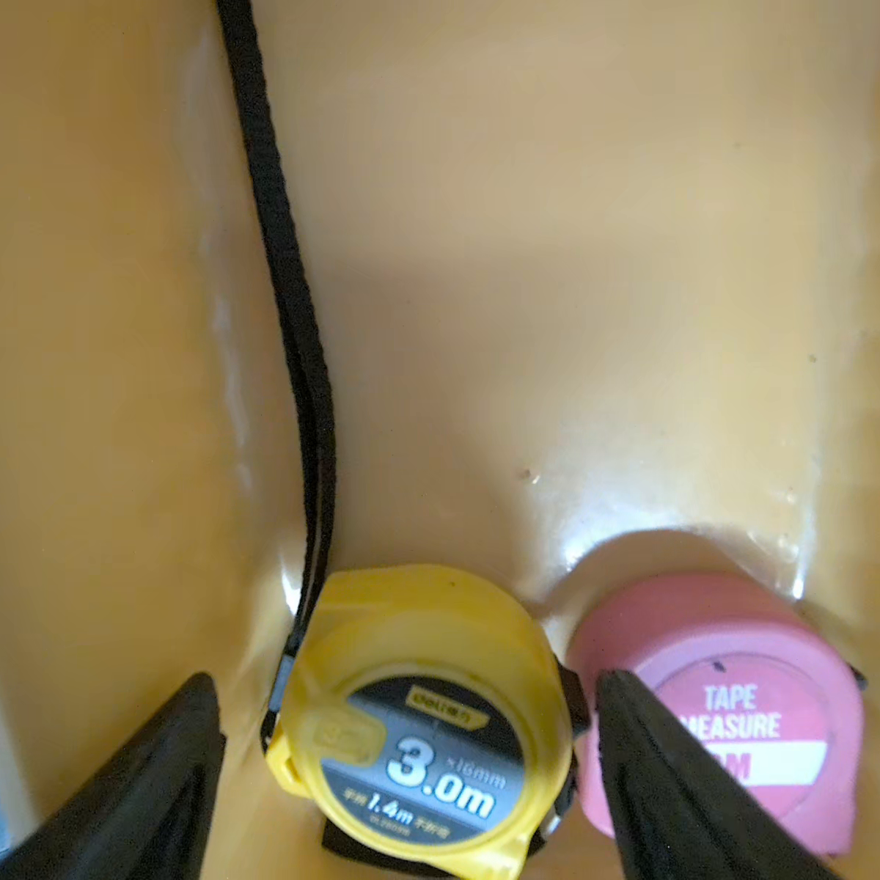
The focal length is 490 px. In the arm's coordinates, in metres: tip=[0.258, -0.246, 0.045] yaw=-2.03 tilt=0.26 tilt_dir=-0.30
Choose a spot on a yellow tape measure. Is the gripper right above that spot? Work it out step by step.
Yellow tape measure: at (425, 716)
Going straight down, the gripper lands at: (401, 705)
Error right in the image ≈ 0.005 m
Error up in the image ≈ -0.001 m
Image right, in the arm's axes = (cos(yaw), sin(yaw)) = (cos(-2.03), sin(-2.03)) = (-0.443, -0.896)
Image up, in the arm's axes = (-sin(yaw), cos(yaw)) = (0.896, -0.443)
Move = error right × image right + error up × image up = 0.005 × (-0.443, -0.896) + (-0.001) × (0.896, -0.443) = (-0.003, -0.004) m
New position = tip + move = (0.258, -0.246) + (-0.003, -0.004) = (0.255, -0.250) m
Length of the move = √((-0.003)² + (-0.004)²) = 0.005 m
Lined up (within 0.02 m)? 0.005 < 0.02, so yes
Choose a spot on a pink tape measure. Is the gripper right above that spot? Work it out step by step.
Pink tape measure: at (744, 708)
Going straight down, the gripper lands at: (401, 705)
Error right in the image ≈ 0.069 m
Error up in the image ≈ -0.005 m
Image right, in the arm's axes = (cos(yaw), sin(yaw)) = (cos(-2.03), sin(-2.03)) = (-0.443, -0.896)
Image up, in the arm's axes = (-sin(yaw), cos(yaw)) = (0.896, -0.443)
Move = error right × image right + error up × image up = 0.069 × (-0.443, -0.896) + (-0.005) × (0.896, -0.443) = (-0.035, -0.060) m
New position = tip + move = (0.258, -0.246) + (-0.035, -0.060) = (0.223, -0.306) m
Length of the move = √((-0.035)² + (-0.060)²) = 0.069 m
Lined up (within 0.02 m)? 0.069 ≥ 0.02, so no
